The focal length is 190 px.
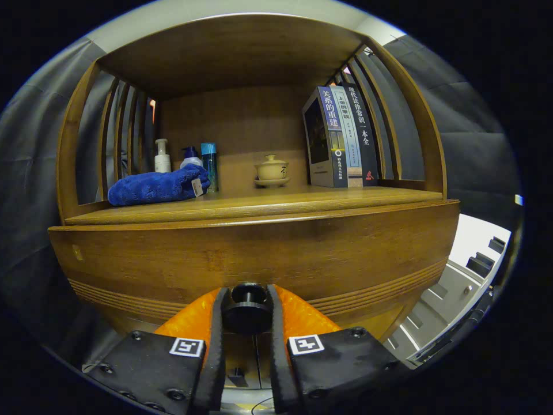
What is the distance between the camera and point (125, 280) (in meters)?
0.136

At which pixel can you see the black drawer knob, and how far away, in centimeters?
(247, 310), 10.2 centimeters

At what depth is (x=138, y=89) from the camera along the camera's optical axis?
1.166 feet

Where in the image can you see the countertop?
[276, 202]

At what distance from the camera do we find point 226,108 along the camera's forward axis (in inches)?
20.90

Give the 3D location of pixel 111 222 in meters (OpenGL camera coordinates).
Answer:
(-0.164, -0.015, -0.136)

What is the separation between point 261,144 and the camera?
0.564 metres

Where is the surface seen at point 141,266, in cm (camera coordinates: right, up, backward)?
(-12.3, -6.3, -13.5)

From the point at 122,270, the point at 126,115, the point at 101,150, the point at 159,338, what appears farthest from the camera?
the point at 126,115

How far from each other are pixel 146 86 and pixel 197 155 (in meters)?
0.342

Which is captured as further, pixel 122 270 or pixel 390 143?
pixel 390 143

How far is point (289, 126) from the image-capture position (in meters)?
0.560

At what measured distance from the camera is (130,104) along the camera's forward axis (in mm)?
348

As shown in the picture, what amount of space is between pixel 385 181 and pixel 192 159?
494mm

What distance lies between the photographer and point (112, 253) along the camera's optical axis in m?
0.131

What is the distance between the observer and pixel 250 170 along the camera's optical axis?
57.4 cm

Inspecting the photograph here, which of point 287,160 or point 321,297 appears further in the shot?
point 287,160

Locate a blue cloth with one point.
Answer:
(156, 187)

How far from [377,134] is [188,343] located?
1.523 feet

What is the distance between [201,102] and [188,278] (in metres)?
0.639
